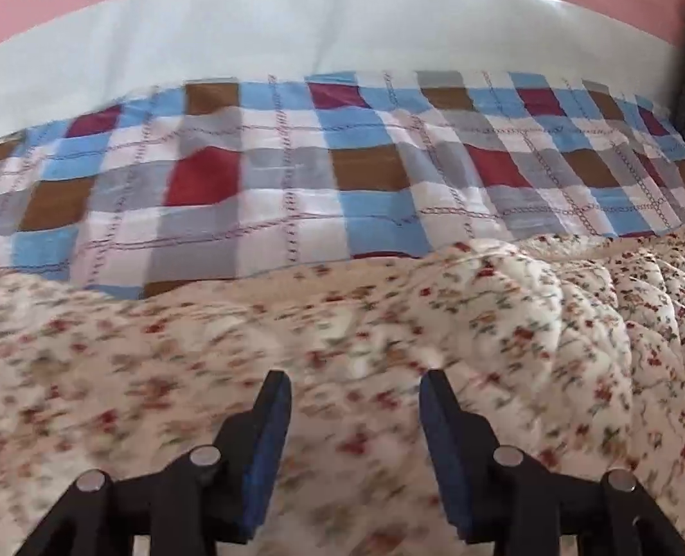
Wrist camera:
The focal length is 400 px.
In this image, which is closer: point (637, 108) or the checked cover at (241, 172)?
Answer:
the checked cover at (241, 172)
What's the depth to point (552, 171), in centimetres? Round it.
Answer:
around 42 cm
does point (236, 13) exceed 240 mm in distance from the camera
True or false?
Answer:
true
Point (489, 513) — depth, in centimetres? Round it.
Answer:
around 7 cm
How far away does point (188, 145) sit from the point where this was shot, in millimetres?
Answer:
around 365 mm
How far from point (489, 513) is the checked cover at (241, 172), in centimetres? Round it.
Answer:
around 33 cm
